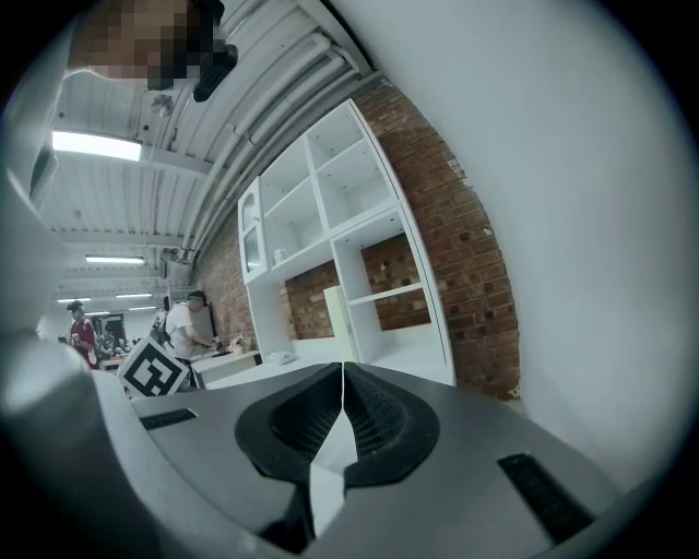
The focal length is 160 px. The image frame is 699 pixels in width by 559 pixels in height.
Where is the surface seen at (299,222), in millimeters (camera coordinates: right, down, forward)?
(-313, -369, 986)

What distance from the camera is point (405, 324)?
0.754 meters

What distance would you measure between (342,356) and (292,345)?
0.630 metres

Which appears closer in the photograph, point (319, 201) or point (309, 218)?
point (319, 201)

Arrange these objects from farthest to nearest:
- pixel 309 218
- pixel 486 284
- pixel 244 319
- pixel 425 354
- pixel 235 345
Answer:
pixel 244 319 → pixel 235 345 → pixel 309 218 → pixel 486 284 → pixel 425 354

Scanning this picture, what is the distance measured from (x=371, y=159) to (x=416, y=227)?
412mm

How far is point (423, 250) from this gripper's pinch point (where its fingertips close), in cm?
41.9

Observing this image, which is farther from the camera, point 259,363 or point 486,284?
point 259,363

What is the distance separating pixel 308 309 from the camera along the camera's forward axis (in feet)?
3.496

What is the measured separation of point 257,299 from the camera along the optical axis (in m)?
0.950

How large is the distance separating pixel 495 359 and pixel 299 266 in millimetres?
1051

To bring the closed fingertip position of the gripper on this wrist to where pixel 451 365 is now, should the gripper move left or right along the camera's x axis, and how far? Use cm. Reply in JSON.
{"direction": "right", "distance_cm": 29.4}

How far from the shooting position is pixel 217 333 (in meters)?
2.052

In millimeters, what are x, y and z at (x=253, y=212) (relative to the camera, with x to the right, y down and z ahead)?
(-562, -402, 853)

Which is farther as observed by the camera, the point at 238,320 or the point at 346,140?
the point at 238,320

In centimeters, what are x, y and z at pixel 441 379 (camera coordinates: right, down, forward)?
(23.4, 25.0, 34.9)

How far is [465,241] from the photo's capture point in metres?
0.609

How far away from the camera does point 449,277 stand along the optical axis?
0.648 meters

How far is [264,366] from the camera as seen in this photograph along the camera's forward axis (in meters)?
0.797

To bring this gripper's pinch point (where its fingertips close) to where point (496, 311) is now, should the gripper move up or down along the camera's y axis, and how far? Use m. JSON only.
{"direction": "down", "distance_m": 0.078}

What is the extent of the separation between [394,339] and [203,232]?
276.7 cm

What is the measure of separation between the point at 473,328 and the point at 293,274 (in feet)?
3.246

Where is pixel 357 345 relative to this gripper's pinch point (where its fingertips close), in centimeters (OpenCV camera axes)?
(3.6, 17.3, 44.4)

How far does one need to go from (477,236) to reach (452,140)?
0.452 m

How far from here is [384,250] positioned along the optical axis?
0.795 m

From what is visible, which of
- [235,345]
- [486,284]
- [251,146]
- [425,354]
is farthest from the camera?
[235,345]

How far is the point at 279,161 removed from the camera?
0.778m
